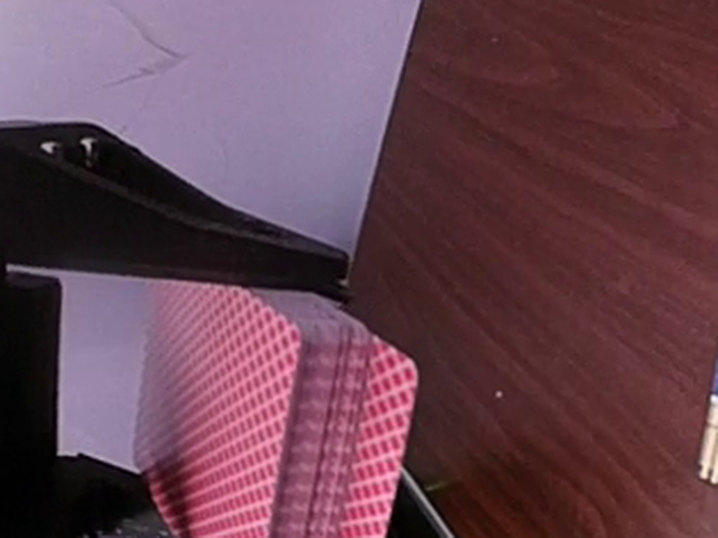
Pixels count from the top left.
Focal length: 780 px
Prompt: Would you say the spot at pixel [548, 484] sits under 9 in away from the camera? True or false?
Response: False.

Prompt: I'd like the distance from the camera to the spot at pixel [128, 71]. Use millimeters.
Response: The depth is 520 mm.

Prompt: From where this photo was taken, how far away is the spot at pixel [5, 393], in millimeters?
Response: Estimated at 170 mm.

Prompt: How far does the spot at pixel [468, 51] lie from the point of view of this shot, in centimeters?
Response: Its depth is about 45.6 cm.

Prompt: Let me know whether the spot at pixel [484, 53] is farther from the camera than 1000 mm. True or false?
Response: False.

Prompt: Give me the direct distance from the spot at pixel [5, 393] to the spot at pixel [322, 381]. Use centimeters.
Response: I'd say 9.3 cm.

